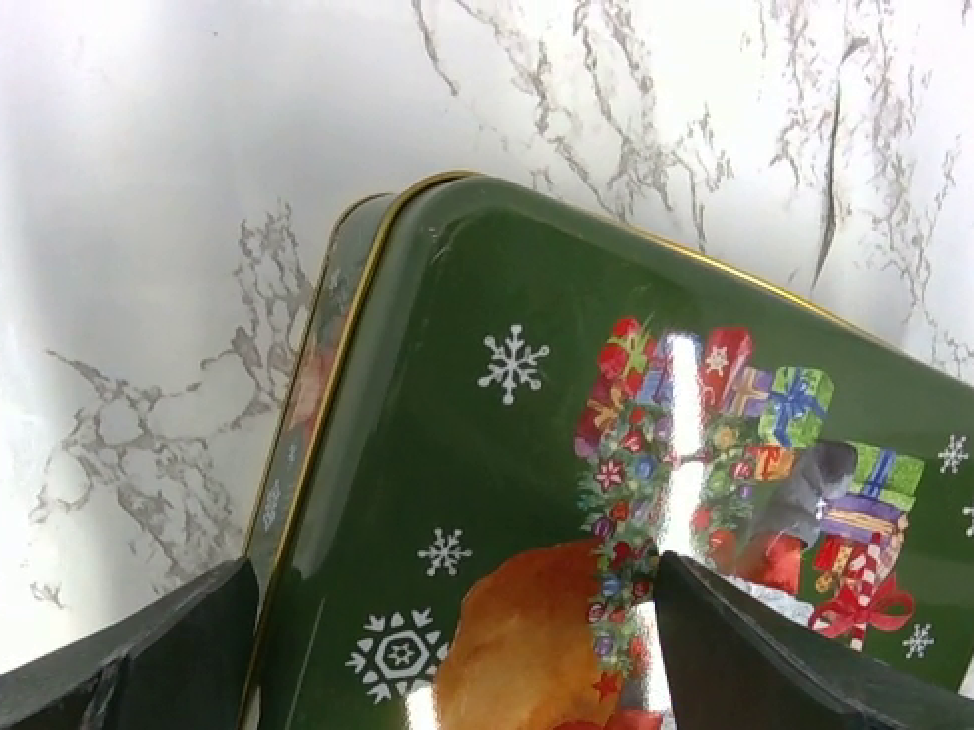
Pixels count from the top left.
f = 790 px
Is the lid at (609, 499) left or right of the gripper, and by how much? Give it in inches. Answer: 1.1 in to the right
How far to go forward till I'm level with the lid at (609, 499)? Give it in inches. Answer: around 0.3 in
